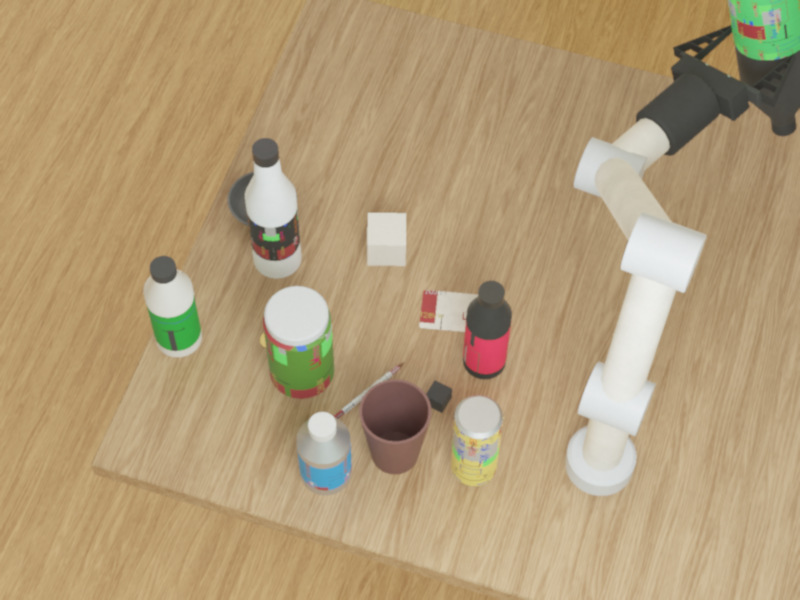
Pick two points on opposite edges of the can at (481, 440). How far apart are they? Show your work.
Real span ≈ 5.1 cm
Endpoints: (453, 438), (499, 442)
Apparent span = √((499 - 453)² + (442 - 438)²) = 46 px
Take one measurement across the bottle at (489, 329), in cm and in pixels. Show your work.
Real span ≈ 5.1 cm
Endpoints: (465, 327), (509, 332)
Apparent span = √((509 - 465)² + (332 - 327)²) = 44 px
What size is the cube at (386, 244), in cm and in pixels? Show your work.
Real span ≈ 6.5 cm
Endpoints: (386, 213), (386, 265)
Apparent span = 265 - 213 = 52 px
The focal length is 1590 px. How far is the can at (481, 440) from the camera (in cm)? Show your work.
Distance from the camera = focal length × real span / apparent span = 1590 × 5.1 / 46 = 176.3 cm
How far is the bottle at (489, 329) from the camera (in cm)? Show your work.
Distance from the camera = focal length × real span / apparent span = 1590 × 5.1 / 44 = 184.3 cm
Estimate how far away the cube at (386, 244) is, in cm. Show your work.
Distance from the camera = focal length × real span / apparent span = 1590 × 6.5 / 52 = 198.8 cm
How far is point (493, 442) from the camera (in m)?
1.743
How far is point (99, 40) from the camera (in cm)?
318.2
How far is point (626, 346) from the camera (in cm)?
161.6
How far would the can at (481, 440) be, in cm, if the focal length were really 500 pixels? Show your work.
Distance from the camera = focal length × real span / apparent span = 500 × 5.1 / 46 = 55.4 cm
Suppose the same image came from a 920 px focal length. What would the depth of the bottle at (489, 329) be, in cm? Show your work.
Distance from the camera = focal length × real span / apparent span = 920 × 5.1 / 44 = 106.6 cm
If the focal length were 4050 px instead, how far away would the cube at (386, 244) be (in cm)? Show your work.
Distance from the camera = focal length × real span / apparent span = 4050 × 6.5 / 52 = 506.2 cm
